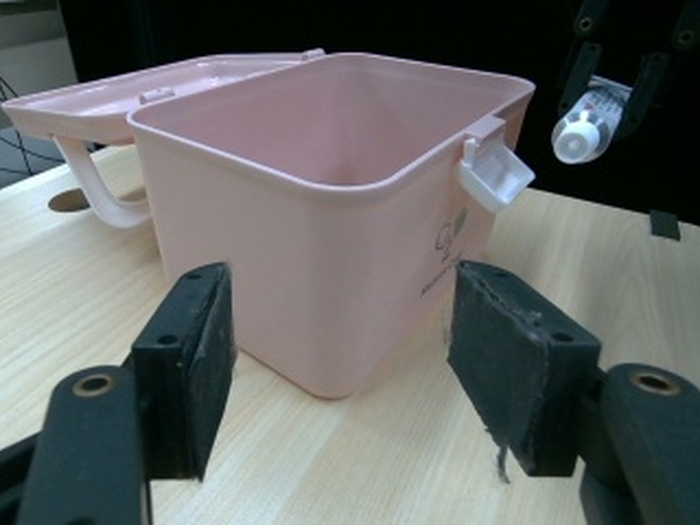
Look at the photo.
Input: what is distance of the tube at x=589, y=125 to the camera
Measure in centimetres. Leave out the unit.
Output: 20.5
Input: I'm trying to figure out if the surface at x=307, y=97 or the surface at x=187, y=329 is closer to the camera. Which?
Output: surface at x=187, y=329
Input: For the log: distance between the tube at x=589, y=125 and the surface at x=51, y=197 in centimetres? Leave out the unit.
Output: 43.6
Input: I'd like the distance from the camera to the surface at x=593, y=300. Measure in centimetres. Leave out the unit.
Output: 34.2
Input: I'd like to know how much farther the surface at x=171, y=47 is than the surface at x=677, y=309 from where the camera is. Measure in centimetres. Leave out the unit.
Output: 95.9
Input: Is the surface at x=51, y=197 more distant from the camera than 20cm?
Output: yes
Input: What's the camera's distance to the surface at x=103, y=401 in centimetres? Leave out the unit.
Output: 6.2
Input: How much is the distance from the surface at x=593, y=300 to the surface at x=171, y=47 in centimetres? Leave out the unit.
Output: 133.2
